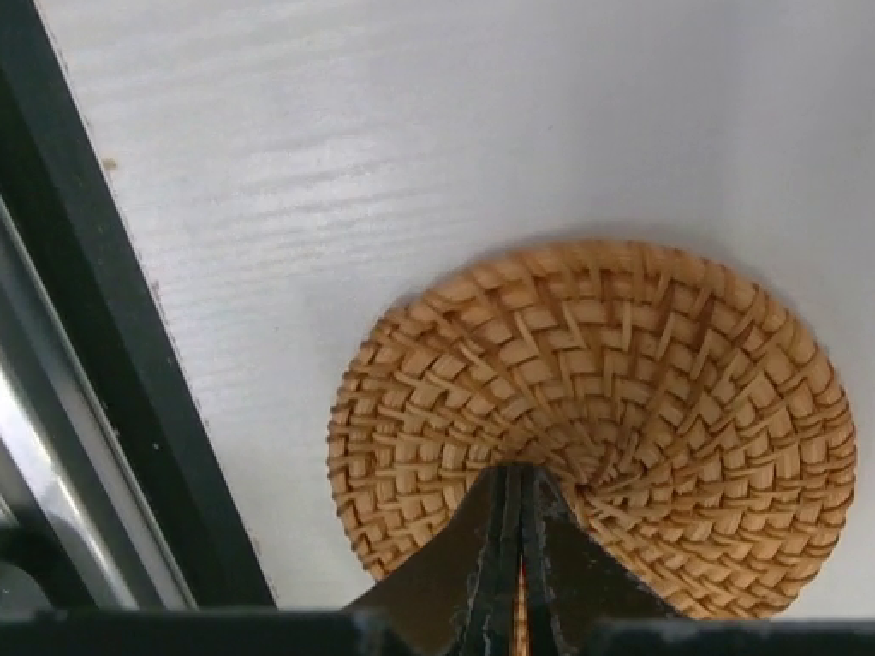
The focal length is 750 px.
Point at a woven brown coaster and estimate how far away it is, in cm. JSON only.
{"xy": [596, 358], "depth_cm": 13.8}
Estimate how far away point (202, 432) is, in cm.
15.9
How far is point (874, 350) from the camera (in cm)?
13.9
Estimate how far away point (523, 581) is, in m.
0.093
